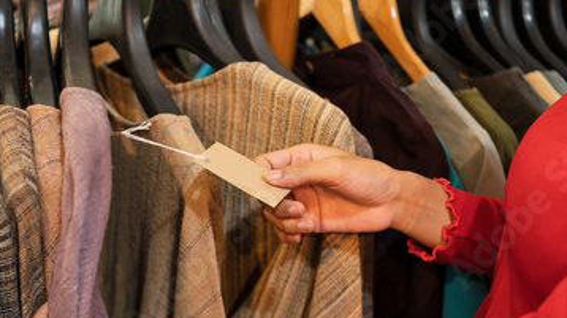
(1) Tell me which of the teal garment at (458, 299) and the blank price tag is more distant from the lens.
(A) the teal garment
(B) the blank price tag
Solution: (A)
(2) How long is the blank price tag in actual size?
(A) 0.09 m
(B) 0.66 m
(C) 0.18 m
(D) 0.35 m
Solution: (A)
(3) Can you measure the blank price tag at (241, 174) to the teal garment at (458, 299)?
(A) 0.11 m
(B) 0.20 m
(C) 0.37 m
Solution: (C)
